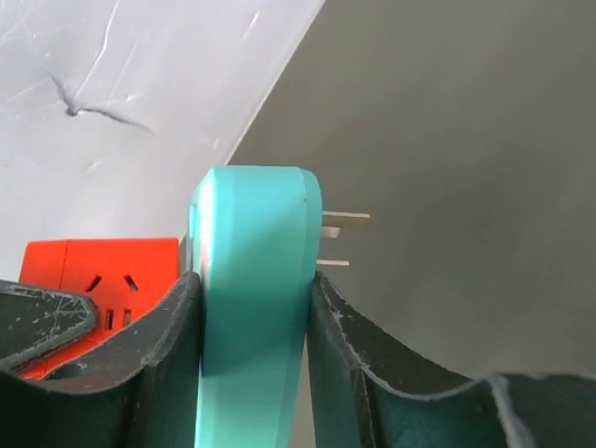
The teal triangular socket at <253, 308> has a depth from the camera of 12.5 cm.
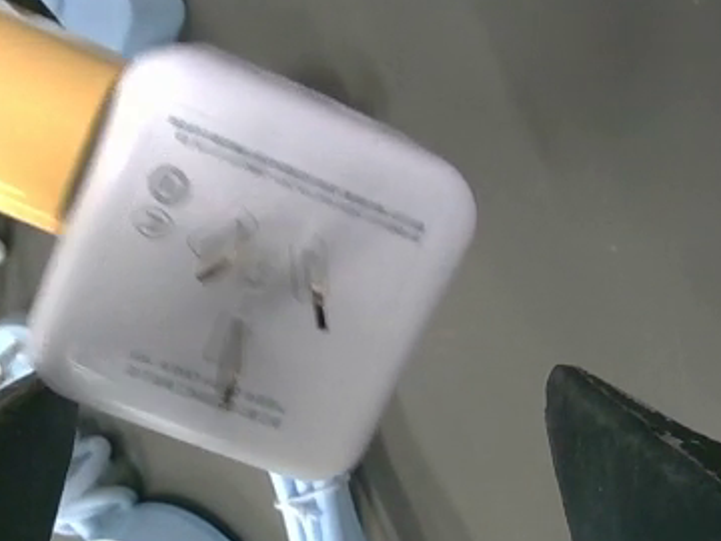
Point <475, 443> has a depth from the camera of 24.1 cm.
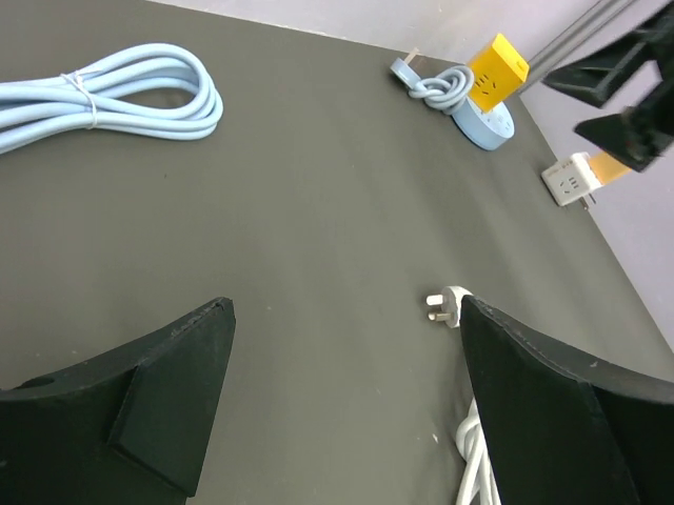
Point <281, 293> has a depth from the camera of 28.3 cm.
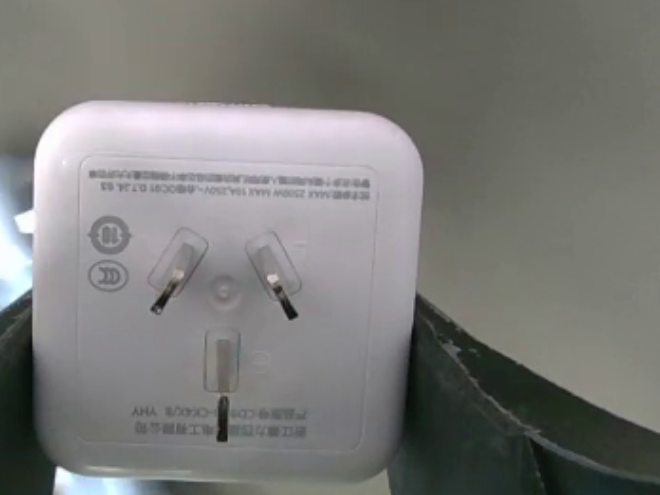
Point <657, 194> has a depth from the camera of 17.3 cm.
